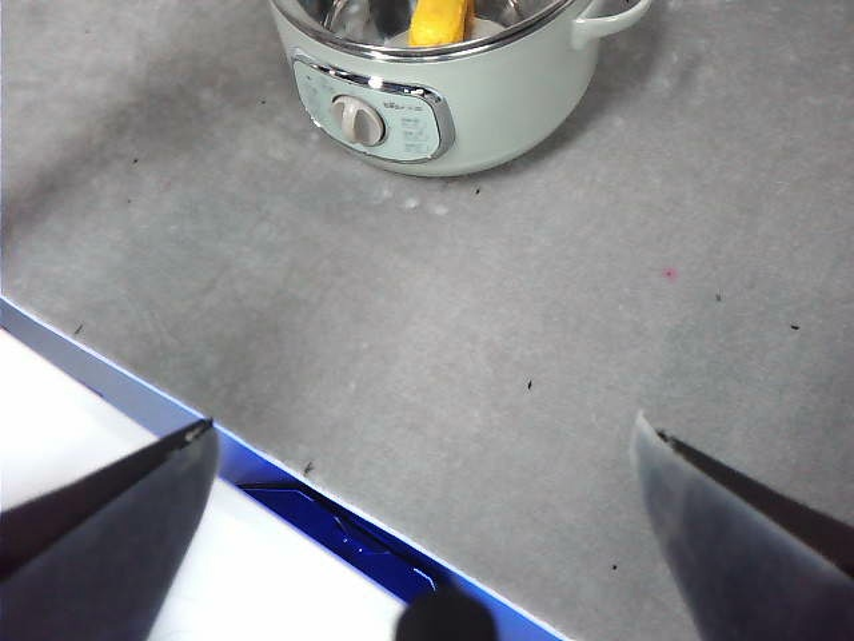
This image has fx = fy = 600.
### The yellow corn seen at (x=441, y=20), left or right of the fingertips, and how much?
0.003 m to the right.

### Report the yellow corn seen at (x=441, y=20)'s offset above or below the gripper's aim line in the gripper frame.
0.115 m up.

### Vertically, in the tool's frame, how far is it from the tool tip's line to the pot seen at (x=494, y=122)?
0.048 m up.

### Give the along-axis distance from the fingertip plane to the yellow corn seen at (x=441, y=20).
0.368 m.

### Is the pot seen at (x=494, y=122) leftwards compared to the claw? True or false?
False.

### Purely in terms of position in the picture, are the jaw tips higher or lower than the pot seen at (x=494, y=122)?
Lower.

